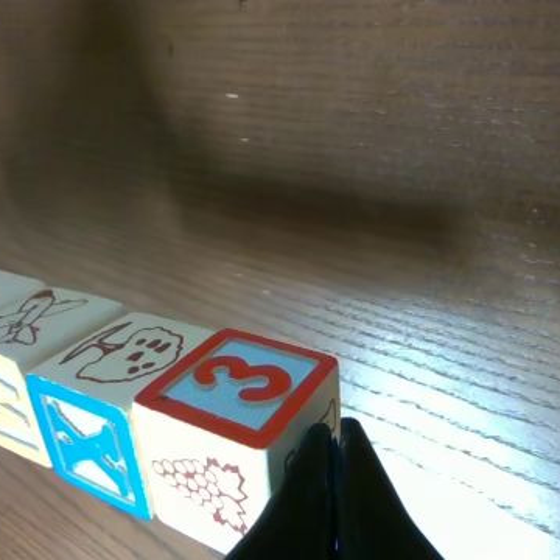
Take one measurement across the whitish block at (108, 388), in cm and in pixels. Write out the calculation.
Actual size ~ 4.2 cm
Edges: (77, 486), (133, 313)
Size in pixels = sqrt((133 - 77)**2 + (486 - 313)**2) = 182 px
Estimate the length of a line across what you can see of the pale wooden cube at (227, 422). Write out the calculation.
Actual size ~ 4.3 cm
Edges: (154, 506), (295, 346)
Size in pixels = sqrt((295 - 154)**2 + (506 - 346)**2) = 213 px
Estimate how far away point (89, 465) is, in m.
0.109
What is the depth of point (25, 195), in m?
0.254
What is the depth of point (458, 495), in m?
0.166
